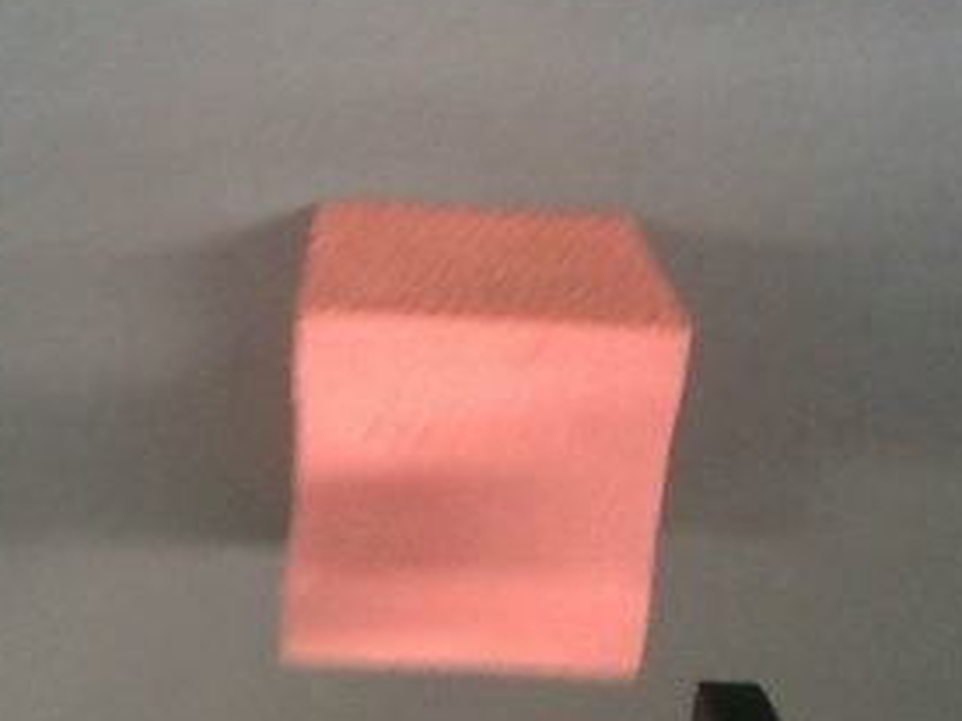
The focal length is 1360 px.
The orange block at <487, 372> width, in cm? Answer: 5.6 centimetres, roughly.
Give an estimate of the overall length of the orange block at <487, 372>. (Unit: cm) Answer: Probably 8.1 centimetres.
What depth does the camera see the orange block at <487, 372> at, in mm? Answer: 203 millimetres from the camera.
